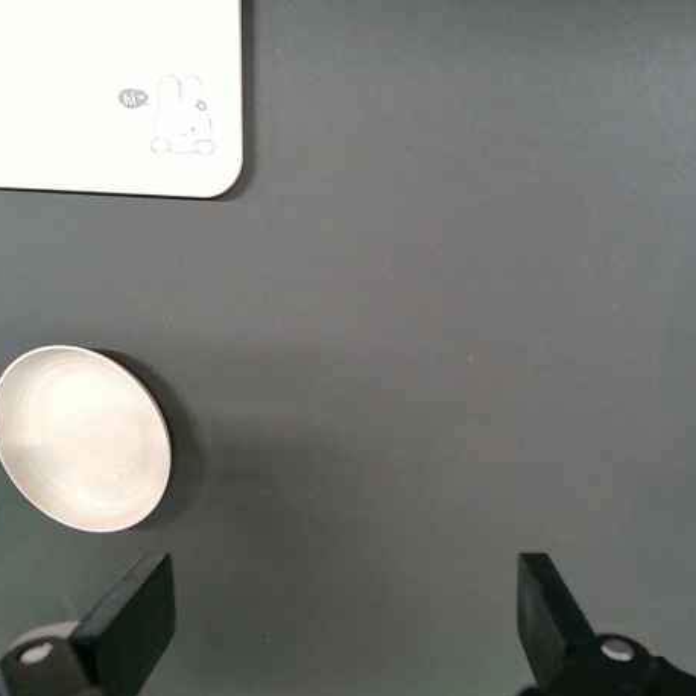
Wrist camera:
Is the plate @ (81,433) small enough across to fit a 10 centimeters opening? Return a boolean.
false
